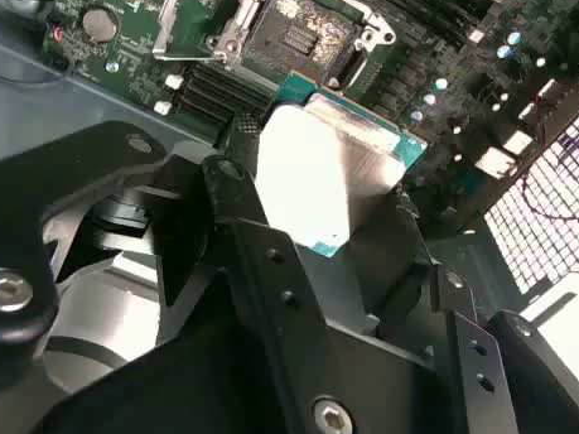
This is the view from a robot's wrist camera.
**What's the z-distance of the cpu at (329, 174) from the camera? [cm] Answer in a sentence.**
Its depth is about 14.5 cm.

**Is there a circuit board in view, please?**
Yes, there is.

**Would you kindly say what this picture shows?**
It shows a black gripper holding a shiny processor chip near an open socket on a computer motherboard.

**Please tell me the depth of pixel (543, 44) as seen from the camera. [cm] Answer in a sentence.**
I'd estimate 30.9 cm.

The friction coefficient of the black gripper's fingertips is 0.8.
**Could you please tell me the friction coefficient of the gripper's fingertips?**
The friction coefficient of the gripper's fingertips is 0.8.

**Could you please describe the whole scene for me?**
A black mechanical gripper with visible screws reaches over a green circuit board and holds a shiny metal-topped chip with a green edge. An open socket with a metal frame is on the board just beyond the chip. A light-coloured mesh or grid panel is on the right, and the surface around the board is grey.

